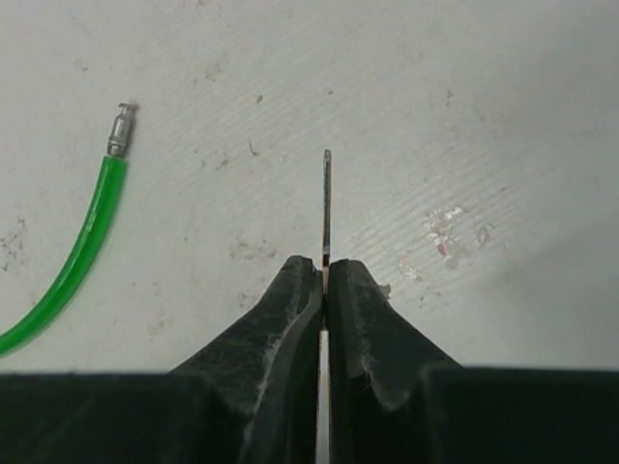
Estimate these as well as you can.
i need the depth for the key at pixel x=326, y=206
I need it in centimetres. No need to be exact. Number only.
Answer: 32
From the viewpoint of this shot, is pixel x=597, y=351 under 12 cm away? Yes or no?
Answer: no
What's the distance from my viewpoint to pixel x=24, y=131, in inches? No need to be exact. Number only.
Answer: 16
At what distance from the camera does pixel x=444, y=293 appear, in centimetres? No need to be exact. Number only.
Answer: 29
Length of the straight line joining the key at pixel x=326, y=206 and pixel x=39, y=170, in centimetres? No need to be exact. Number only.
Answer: 21
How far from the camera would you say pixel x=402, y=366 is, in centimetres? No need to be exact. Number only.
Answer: 8
